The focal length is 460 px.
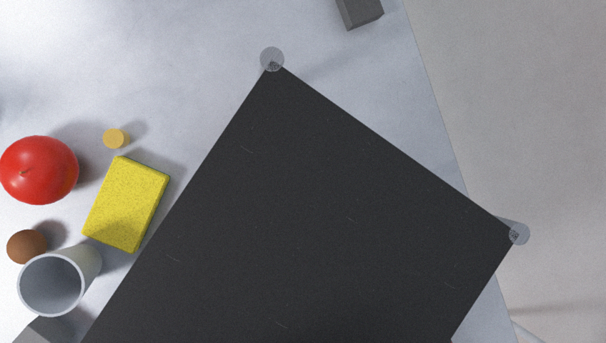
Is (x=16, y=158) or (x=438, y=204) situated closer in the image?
(x=438, y=204)

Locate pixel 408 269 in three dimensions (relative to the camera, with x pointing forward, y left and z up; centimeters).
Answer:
(32.2, -7.3, -6.8)

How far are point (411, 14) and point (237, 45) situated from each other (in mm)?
1094

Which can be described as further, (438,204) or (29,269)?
(29,269)

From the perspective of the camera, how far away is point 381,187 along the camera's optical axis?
12.44 inches

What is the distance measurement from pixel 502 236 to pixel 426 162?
1.033ft

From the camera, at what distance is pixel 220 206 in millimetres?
303

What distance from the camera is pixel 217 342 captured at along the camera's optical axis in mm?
308

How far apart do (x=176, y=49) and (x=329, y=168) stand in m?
0.364

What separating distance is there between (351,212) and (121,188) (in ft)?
1.161

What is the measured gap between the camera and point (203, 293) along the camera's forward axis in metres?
0.305

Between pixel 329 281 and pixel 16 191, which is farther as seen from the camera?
pixel 16 191

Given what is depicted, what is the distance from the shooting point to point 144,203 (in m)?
0.566

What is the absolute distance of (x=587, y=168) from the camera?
163.9cm

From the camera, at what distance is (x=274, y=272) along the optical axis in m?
0.310

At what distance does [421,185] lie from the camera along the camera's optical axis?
0.319 m

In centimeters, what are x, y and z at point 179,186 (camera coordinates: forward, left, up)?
(59.8, 16.1, -2.0)

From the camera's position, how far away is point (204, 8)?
0.589 m

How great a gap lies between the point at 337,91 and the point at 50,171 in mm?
359

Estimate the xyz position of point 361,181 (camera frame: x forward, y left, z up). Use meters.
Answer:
(0.314, -0.040, -0.007)

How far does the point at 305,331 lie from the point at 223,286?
0.064 m
